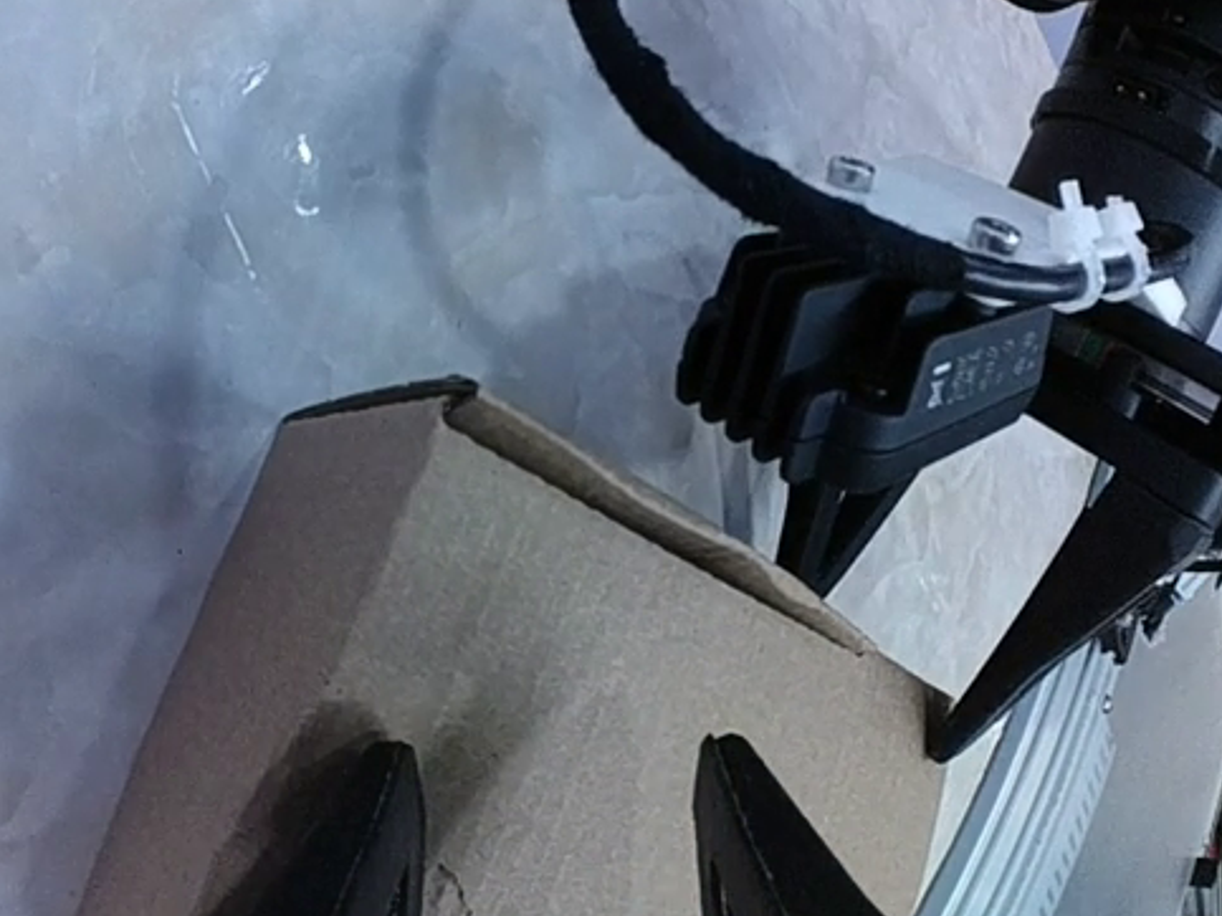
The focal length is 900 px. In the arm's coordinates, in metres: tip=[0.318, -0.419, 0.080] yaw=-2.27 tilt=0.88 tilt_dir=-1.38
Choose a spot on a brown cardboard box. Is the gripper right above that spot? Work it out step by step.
Brown cardboard box: pixel (444, 583)
Going straight down, the gripper lands at: (501, 755)
Gap right in the picture ≈ -0.008 m
Gap up in the picture ≈ 0.023 m
Picture right, in the arm's axes = (cos(yaw), sin(yaw)) = (cos(-2.27), sin(-2.27)) = (-0.644, -0.765)
Picture up, in the arm's axes = (-sin(yaw), cos(yaw)) = (0.765, -0.644)
Move = gap right · picture right + gap up · picture up = -0.008 · (-0.644, -0.765) + 0.023 · (0.765, -0.644) = (0.023, -0.009) m
New position = tip + move = (0.318, -0.419) + (0.023, -0.009) = (0.341, -0.428) m
Length of the move = √(0.023² + (-0.009)²) = 0.025 m
Lined up (within 0.02 m)? 0.025 ≥ 0.02, so no
